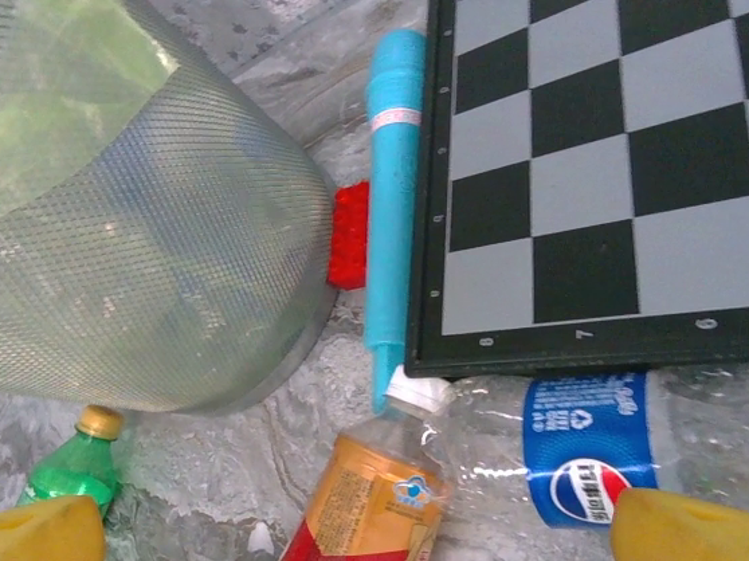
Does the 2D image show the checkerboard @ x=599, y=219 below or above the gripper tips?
above
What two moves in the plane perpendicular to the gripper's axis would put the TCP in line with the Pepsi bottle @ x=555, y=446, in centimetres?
6.9cm right; 4.4cm down
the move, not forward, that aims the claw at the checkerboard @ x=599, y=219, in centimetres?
10.0cm right; 1.9cm up
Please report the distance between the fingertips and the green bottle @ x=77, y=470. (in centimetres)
~36.2cm
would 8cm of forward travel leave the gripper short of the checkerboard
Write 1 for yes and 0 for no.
1
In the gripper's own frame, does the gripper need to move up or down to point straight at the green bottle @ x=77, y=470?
down
